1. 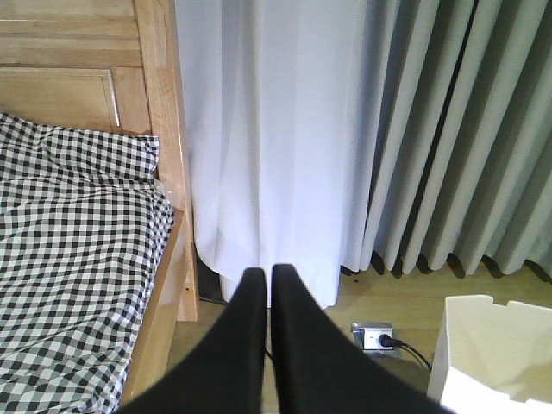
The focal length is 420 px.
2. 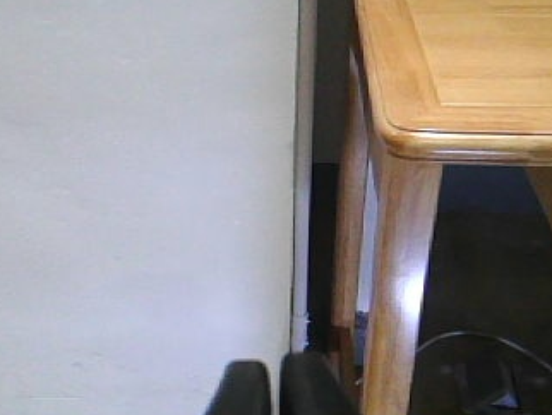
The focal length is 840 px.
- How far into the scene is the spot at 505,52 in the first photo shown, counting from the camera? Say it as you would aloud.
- one hundred seven centimetres
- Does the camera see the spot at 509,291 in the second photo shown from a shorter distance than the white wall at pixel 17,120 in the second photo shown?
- no
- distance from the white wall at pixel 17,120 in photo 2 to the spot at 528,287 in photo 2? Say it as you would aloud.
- one hundred eight centimetres
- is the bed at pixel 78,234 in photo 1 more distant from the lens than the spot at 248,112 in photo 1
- no
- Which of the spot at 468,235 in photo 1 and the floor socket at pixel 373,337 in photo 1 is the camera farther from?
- the spot at 468,235 in photo 1
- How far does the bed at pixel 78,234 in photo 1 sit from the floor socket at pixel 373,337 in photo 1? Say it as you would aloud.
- eighty-seven centimetres
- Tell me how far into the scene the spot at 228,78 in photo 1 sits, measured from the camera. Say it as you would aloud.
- one hundred two centimetres
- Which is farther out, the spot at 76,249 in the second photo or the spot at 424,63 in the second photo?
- the spot at 76,249 in the second photo
